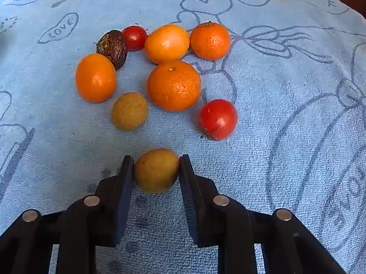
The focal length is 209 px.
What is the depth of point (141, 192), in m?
0.12
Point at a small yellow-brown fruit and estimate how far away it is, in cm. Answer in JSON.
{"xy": [156, 171], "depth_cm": 10.9}
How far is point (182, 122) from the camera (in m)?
0.15
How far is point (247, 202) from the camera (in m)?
0.11
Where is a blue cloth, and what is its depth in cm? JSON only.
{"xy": [293, 87], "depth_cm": 15.7}
